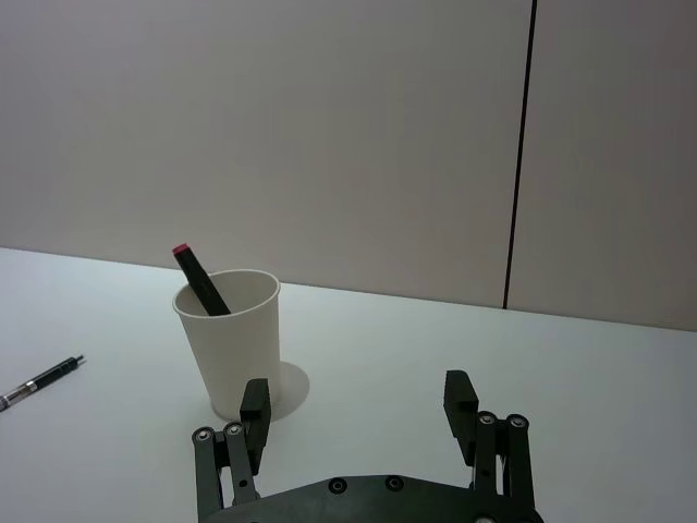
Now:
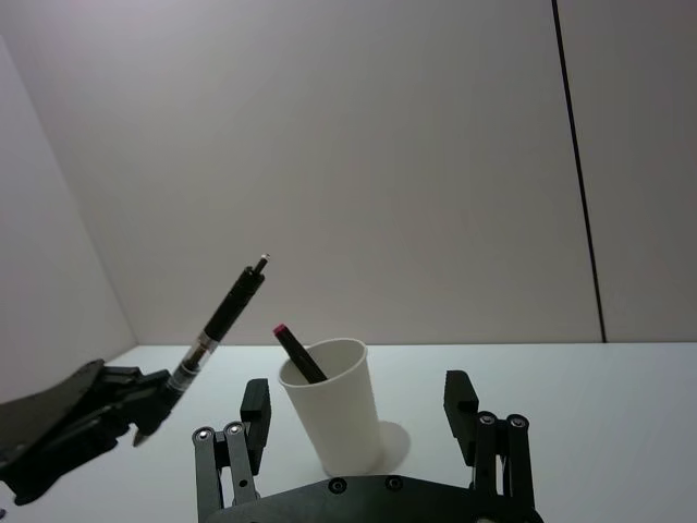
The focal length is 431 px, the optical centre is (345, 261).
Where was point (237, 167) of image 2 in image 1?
[149, 51]
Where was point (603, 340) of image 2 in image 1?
[504, 306]
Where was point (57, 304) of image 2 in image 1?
out of view
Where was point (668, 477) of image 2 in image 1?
[546, 436]
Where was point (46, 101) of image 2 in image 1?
out of view
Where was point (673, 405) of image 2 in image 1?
[557, 372]
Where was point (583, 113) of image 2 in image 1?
[541, 76]
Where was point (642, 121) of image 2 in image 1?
[592, 97]
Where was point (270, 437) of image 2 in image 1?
[153, 367]
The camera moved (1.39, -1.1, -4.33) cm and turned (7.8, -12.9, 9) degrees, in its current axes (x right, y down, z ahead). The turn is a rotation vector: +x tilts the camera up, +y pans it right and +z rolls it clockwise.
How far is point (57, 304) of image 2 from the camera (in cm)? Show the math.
Same point in image 1: out of view, so can't triangulate
Estimated depth ≈ 79.2 cm
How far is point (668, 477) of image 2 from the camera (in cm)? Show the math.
Same point in image 1: (546, 436)
Lens distortion: small
Without the rotation = (546, 436) rotated by (-7.8, 12.9, -9) degrees = (740, 493)
Disparity in x = 740 - 668 = 72 px
Pixels from centre = 740 - 345 = 395 px
Depth = (focal length · move right - pixels from centre · move ahead) / disparity = (431 · 1.39 - 395 · (-4.33)) / 72 = (599.09 - (-1710.35)) / 72 = 2309.44 / 72 = 32.1 cm
